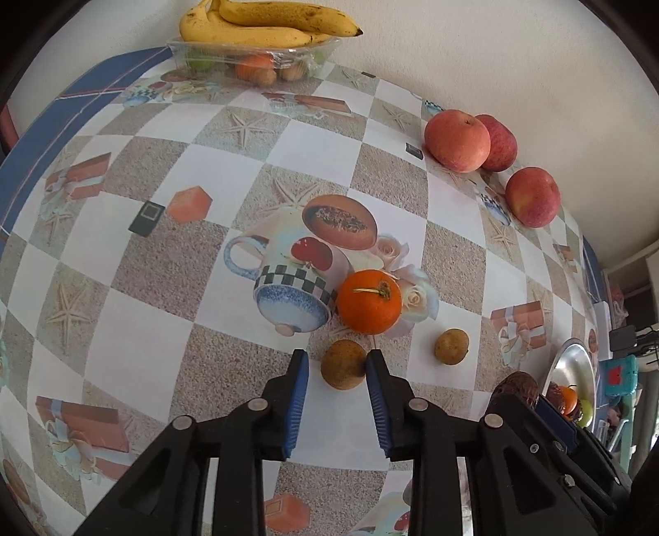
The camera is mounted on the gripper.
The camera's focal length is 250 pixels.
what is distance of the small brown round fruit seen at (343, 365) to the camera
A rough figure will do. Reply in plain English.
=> 12 centimetres or so.
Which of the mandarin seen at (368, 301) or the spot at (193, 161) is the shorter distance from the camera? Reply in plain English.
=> Looks like the mandarin seen at (368, 301).
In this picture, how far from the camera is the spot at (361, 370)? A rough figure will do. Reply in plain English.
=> Looks like 12 centimetres.
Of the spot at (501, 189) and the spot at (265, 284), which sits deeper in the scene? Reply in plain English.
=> It's the spot at (501, 189).
